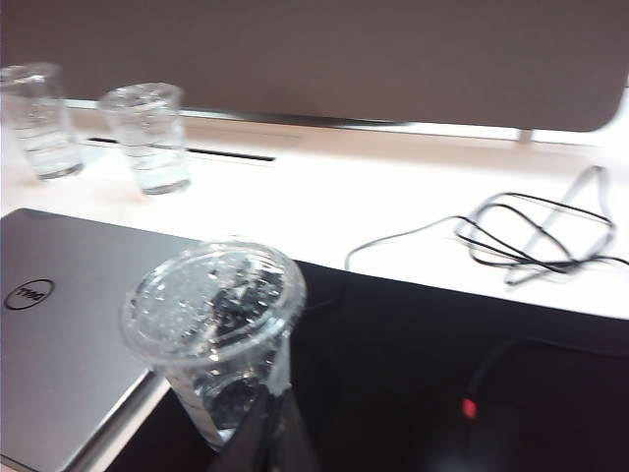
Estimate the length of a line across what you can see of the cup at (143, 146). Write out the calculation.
Actual span: about 13.4 cm
Edges: (138, 84), (148, 194)
Span in the image = sqrt((148 - 138)^2 + (194 - 84)^2) = 110 px
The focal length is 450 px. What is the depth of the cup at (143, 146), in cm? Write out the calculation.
Distance from the camera = focal length * actual span / span in the image = 450 * 13.4 / 110 = 54.8 cm
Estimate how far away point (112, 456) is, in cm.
27.9
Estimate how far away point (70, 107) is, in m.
0.95
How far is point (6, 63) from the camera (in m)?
0.94
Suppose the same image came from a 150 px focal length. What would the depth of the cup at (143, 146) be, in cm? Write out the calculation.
Distance from the camera = focal length * actual span / span in the image = 150 * 13.4 / 110 = 18.3 cm
